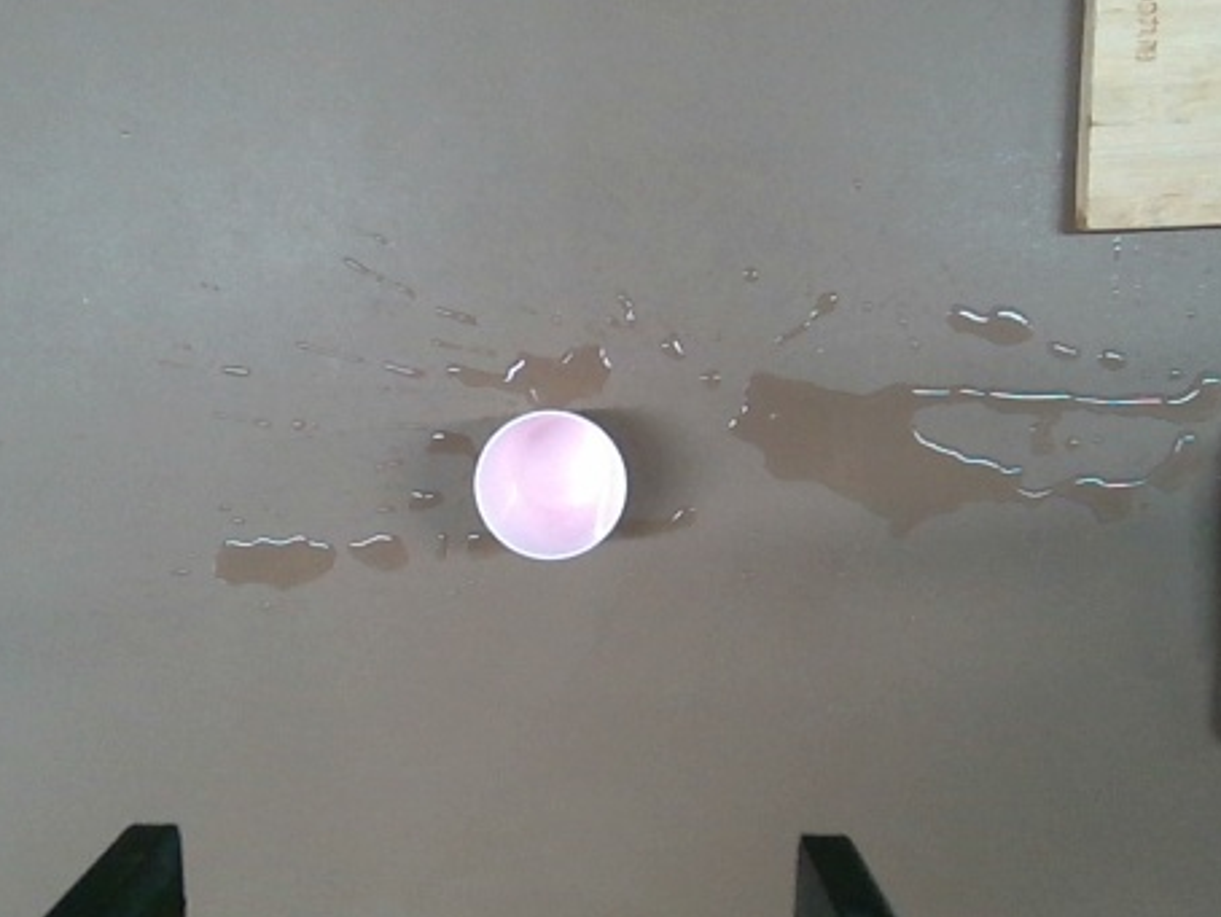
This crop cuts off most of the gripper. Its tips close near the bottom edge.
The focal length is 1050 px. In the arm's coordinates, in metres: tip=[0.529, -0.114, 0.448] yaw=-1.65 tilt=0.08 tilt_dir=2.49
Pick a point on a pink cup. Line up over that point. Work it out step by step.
Pink cup: pixel (552, 490)
Where the gripper would land: (572, 499)
Offset right in the picture ≈ -0.010 m
Offset up in the picture ≈ 0.004 m
Picture right, in the arm's axes = (cos(yaw), sin(yaw)) = (cos(-1.65), sin(-1.65)) = (-0.079, -0.997)
Picture up, in the arm's axes = (-sin(yaw), cos(yaw)) = (0.997, -0.079)
Move = offset right × picture right + offset up × picture up = -0.010 × (-0.079, -0.997) + 0.004 × (0.997, -0.079) = (0.005, 0.010) m
Goal = tip + move = (0.529, -0.114) + (0.005, 0.010) = (0.534, -0.104) m
Length of the move = √(0.005² + 0.010²) = 0.011 m
Lined up already (within 0.02 m)? 0.011 < 0.02, so yes
